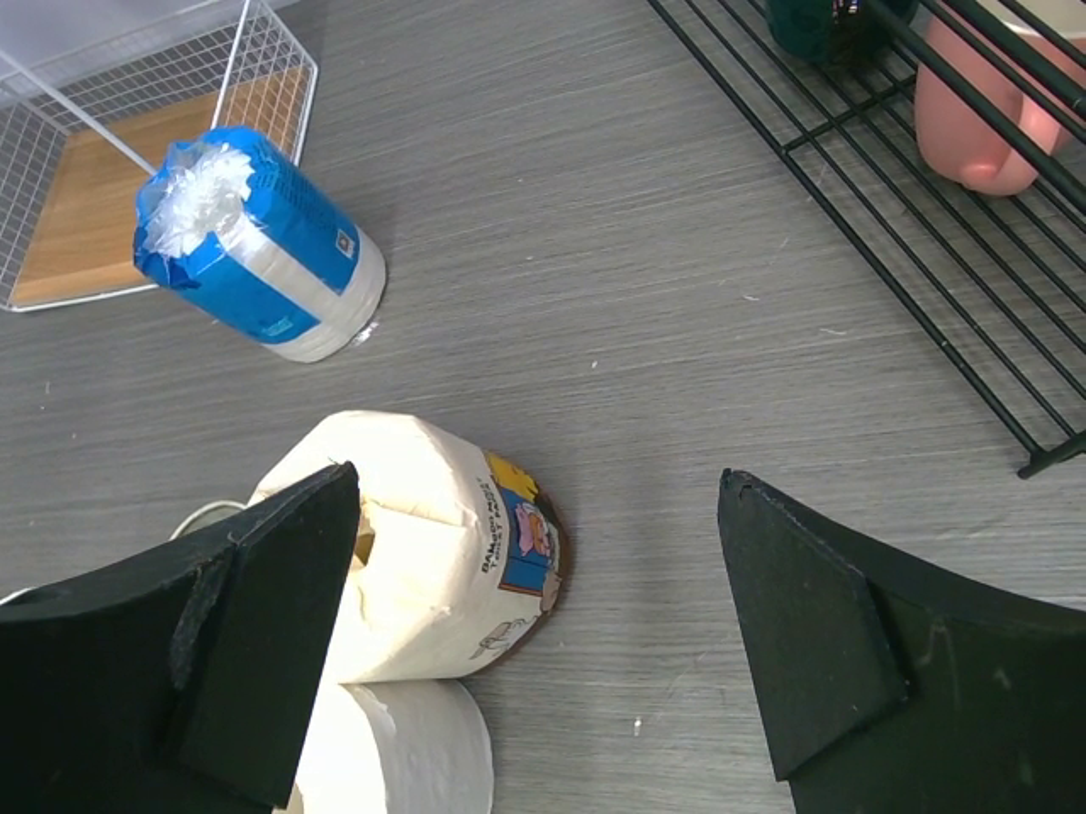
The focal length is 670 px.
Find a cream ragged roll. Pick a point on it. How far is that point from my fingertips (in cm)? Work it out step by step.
Where the fingertips would meet: pixel (533, 486), depth ≈ 14.9 cm
Cream ragged roll: pixel (462, 551), depth ≈ 25.9 cm
Forward = object depth − fingertip depth = 25.9 − 14.9 = 11.0 cm
Right of the fingertips ≈ -3.0 cm
Down from the fingertips ≈ 3.9 cm
Distance = √(forward² + right² + down²) = √(11.0² + (-3.0)² + 3.9²) = 12.1 cm
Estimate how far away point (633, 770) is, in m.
0.315
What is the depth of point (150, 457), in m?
0.489
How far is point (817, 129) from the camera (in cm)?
38.4
